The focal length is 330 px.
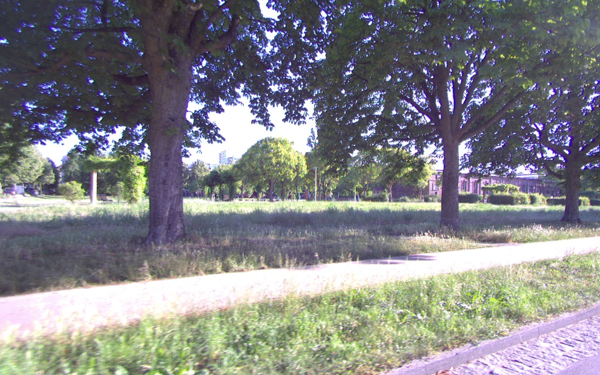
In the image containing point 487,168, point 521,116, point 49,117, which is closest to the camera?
point 49,117

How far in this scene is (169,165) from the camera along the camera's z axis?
7.02 meters

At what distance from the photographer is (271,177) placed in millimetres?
43667

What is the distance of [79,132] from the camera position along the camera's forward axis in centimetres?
965

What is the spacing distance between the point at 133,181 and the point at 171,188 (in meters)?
20.3

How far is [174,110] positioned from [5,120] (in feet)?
15.0

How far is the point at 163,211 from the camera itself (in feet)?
23.2

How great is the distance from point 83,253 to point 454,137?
12.0 metres

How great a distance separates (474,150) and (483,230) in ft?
26.3

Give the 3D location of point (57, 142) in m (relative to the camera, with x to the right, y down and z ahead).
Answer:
(-7.33, -1.32, 9.98)

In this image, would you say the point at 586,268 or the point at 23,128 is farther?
the point at 23,128

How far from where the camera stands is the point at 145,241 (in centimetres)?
686

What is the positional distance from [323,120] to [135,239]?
6.17m

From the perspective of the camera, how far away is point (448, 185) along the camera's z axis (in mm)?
12378

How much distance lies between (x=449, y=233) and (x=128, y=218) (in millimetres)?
11114

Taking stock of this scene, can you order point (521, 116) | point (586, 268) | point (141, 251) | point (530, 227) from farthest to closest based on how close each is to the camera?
point (521, 116) > point (530, 227) > point (586, 268) > point (141, 251)

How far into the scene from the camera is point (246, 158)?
136ft

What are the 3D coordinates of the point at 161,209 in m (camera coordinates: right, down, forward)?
(-2.95, 0.46, 7.03)

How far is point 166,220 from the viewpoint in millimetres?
7116

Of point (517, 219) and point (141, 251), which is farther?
point (517, 219)

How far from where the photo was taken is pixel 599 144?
18.3 m

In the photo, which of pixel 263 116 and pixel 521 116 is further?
pixel 521 116

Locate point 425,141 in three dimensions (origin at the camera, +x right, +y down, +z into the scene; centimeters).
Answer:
(536, -189, 1440)
